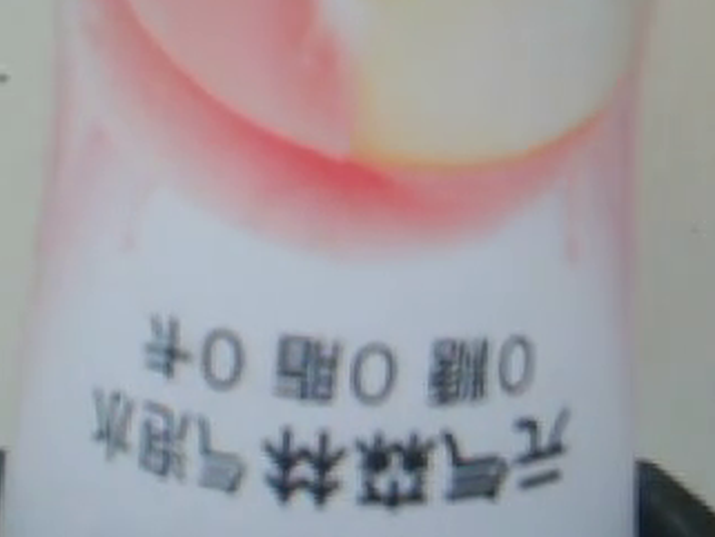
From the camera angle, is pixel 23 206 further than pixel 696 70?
Yes

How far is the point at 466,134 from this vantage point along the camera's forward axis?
0.077 meters

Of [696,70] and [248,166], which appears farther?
[696,70]

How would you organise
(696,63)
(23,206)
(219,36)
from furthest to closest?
(23,206), (696,63), (219,36)

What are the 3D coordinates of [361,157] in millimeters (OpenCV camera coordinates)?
(0, -8, 76)

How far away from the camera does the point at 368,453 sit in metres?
0.078

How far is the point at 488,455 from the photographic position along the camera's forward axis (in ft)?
0.266

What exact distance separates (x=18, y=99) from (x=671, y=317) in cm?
13.4

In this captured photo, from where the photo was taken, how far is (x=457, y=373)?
0.260 feet

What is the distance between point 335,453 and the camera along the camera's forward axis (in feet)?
0.255

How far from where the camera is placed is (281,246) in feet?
0.249

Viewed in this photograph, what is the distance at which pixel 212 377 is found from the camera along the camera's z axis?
77 millimetres

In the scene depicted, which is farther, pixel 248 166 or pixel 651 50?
pixel 651 50

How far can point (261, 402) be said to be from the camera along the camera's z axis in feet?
0.253

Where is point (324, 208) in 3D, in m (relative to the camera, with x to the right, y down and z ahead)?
(-0.002, -0.004, 0.076)

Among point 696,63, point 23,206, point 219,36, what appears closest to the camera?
point 219,36

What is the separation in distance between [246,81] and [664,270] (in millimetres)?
106

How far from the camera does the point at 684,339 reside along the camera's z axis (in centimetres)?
16.6

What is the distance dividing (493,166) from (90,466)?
0.037 m

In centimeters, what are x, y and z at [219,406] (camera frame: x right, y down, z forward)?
(-1.0, 1.0, 7.7)

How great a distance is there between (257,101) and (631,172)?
3.80 inches

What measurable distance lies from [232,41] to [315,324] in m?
0.020

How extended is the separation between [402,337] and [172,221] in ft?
0.060
